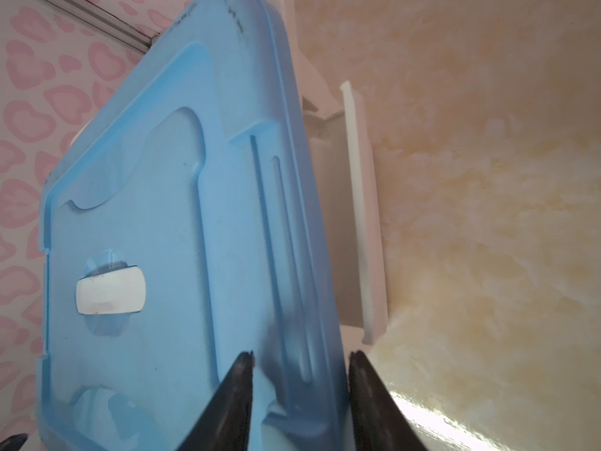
### how far ahead of the gripper tips is the blue lid along its axis
Answer in centimeters. Leave out the unit.
6.0

### Sideways distance, fingertips to the blue lid (centimeters)?
5.6 to the left

